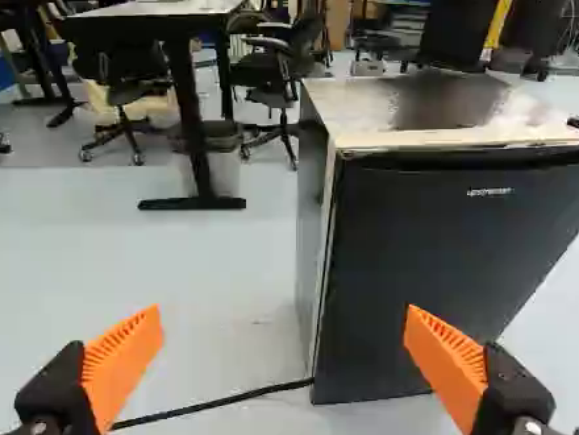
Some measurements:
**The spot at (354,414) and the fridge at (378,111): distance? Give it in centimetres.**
80.4

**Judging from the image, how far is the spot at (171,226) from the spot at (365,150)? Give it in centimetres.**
127.9

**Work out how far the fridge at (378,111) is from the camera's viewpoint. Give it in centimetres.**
58.1

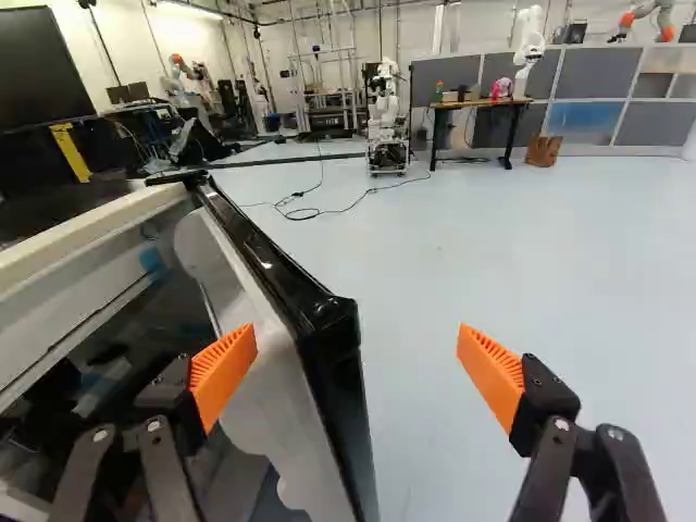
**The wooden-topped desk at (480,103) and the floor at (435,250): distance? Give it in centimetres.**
224.8

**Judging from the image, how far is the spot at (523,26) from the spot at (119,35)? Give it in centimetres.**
745.5

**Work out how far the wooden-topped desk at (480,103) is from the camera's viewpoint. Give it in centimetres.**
289.5

